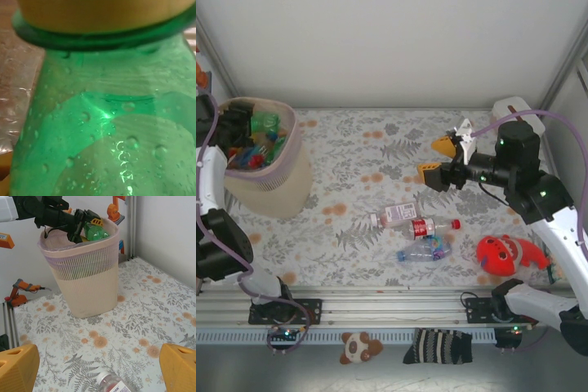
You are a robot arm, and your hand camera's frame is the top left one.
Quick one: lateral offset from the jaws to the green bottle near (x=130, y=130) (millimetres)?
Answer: 1 left
